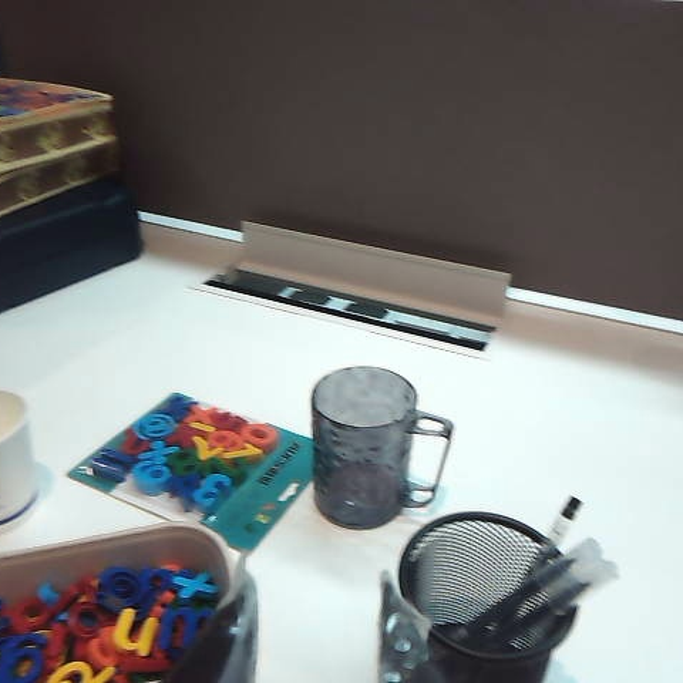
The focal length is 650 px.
Tell the distance of the fingers tips to the pen container at [478, 591]. Measure in inches. No need to be exact. Answer in a sentence.

The pen container at [478, 591] is 12 inches away.

